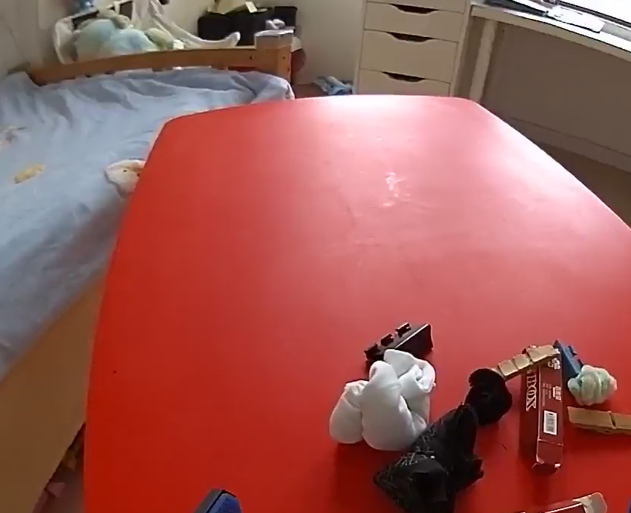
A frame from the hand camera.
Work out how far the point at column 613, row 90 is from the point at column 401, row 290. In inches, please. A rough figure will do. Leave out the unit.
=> 73
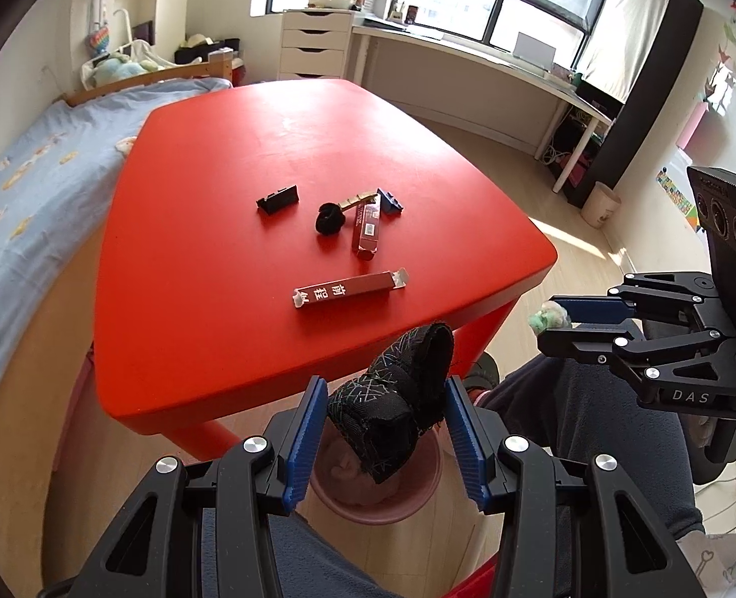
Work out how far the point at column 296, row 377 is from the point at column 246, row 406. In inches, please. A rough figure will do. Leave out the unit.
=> 2
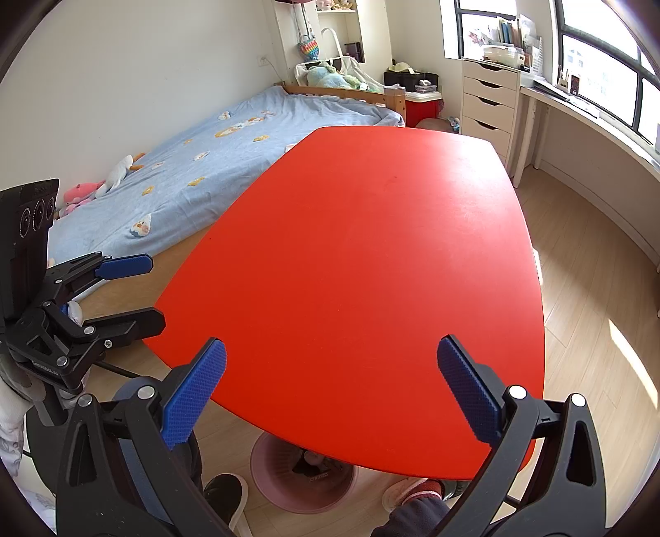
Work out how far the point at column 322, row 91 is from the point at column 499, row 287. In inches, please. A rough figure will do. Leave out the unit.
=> 52
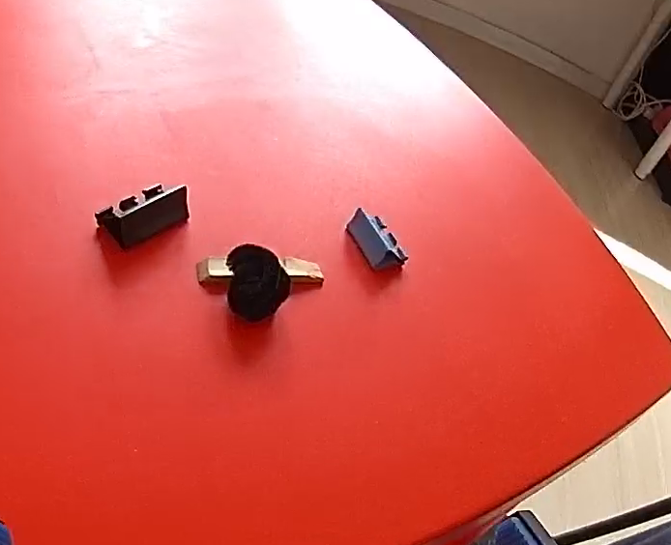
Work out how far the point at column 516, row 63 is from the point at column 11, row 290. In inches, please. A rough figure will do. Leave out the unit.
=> 82
